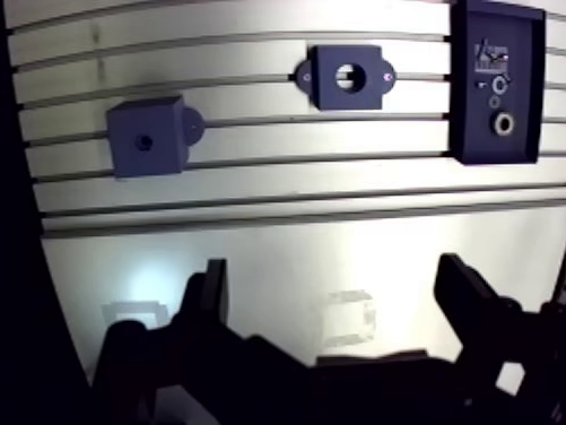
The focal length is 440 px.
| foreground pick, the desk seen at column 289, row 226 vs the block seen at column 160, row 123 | the block |
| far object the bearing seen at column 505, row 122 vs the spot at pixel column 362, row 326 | the spot at pixel column 362, row 326 |
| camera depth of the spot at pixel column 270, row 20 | 18.0 in |
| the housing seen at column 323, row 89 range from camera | 18.5 in |
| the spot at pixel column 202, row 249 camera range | 21.6 in |
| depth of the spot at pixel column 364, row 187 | 21.5 in |
